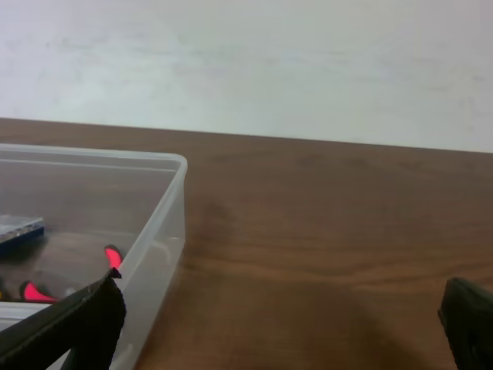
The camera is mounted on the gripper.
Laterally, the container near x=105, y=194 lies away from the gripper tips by 7.0in to the left.
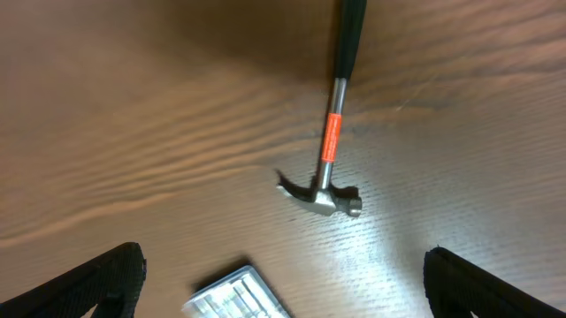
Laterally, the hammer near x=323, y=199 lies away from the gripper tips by 1.2in to the right.
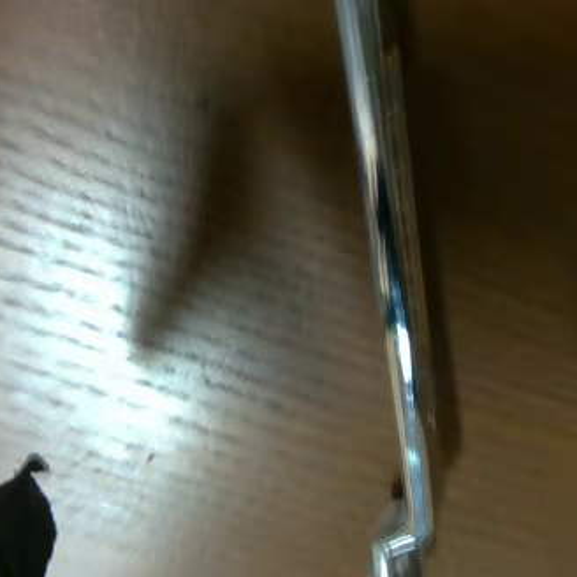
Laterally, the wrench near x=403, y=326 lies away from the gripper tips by 0.7in to the right.
